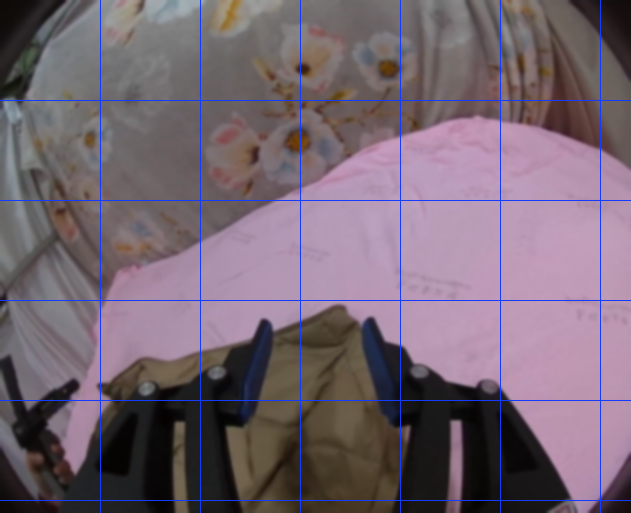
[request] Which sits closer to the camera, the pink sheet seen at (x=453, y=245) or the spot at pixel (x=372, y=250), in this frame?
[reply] the pink sheet seen at (x=453, y=245)
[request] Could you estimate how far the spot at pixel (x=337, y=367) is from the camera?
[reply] approx. 201 millimetres
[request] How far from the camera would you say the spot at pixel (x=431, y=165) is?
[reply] approx. 487 millimetres
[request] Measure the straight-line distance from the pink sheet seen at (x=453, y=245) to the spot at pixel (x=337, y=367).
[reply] approx. 225 millimetres
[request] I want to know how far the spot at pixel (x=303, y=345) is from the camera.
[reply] approx. 226 millimetres
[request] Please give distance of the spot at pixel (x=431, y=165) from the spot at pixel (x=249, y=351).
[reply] approx. 556 millimetres
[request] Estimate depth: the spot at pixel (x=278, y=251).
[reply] approx. 493 millimetres
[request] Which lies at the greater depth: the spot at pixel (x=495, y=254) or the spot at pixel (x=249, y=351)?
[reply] the spot at pixel (x=495, y=254)
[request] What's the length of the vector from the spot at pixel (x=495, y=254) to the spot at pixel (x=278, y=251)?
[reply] approx. 390 millimetres
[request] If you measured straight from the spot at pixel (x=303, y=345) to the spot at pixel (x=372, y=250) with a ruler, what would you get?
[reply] approx. 198 millimetres
